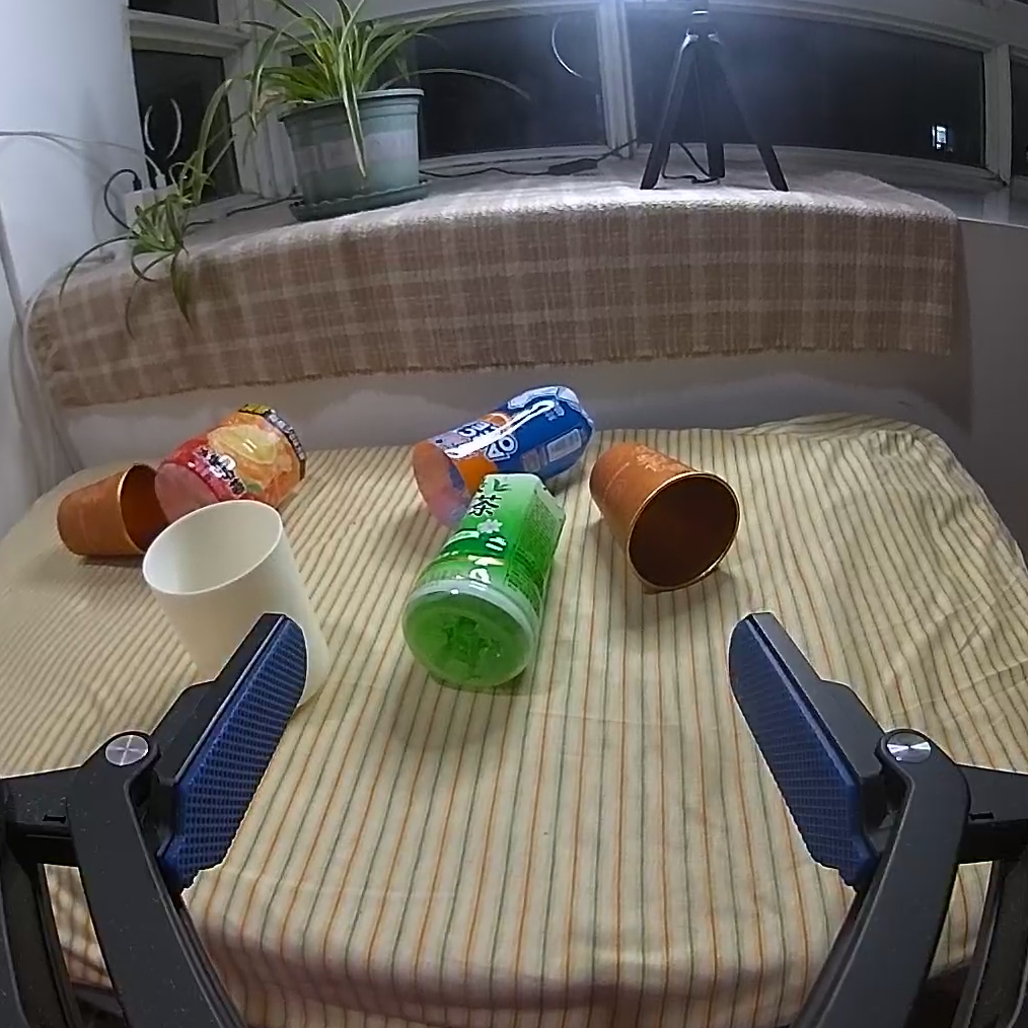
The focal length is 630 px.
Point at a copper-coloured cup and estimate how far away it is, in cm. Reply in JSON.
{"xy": [673, 513], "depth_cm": 37.1}
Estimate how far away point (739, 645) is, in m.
0.107
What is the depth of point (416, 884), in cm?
20.6
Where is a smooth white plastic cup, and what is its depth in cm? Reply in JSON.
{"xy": [217, 540], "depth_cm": 30.0}
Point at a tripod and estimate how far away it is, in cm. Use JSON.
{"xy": [702, 56], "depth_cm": 46.4}
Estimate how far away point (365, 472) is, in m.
0.501
